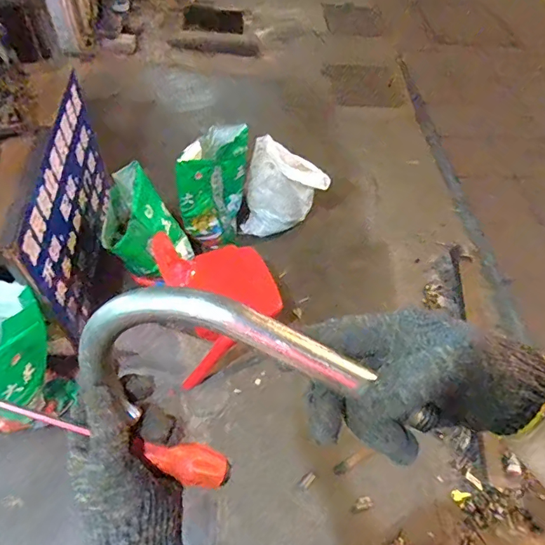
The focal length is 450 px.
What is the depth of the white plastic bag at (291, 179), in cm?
159.5
